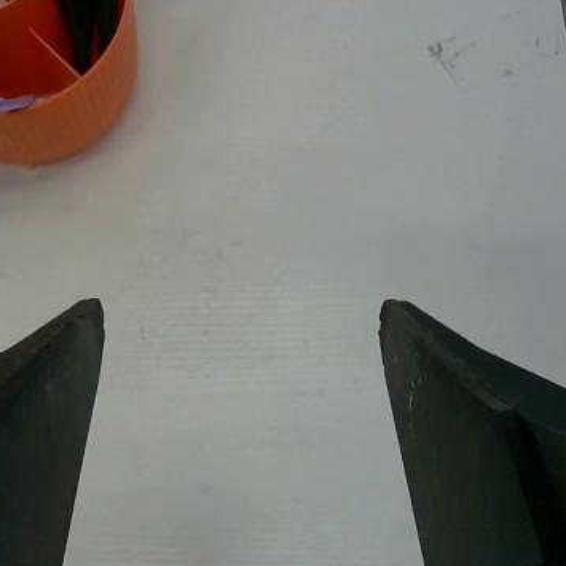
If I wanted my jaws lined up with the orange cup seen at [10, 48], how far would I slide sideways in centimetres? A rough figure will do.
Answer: left by 12 cm
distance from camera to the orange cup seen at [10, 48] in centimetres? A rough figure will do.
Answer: 33 cm
